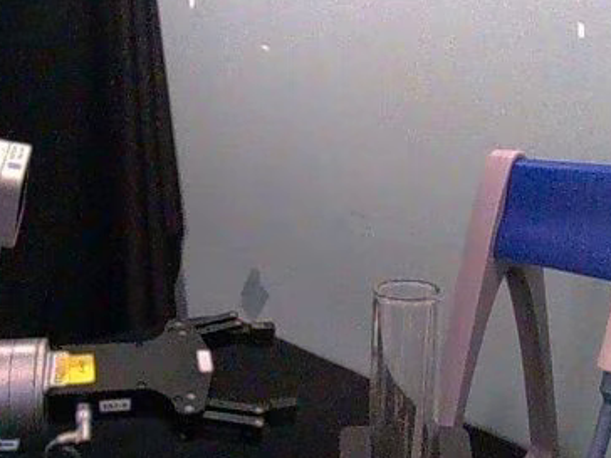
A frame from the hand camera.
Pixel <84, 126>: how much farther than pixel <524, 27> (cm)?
Roughly 48.7 centimeters.
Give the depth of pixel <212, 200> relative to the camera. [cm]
Roughly 98.0 centimeters.
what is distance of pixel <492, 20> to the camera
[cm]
Roughly 55.2 centimeters.
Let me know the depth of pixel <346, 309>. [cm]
Roughly 76.7 centimeters.
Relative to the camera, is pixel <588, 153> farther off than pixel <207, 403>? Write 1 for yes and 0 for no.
1
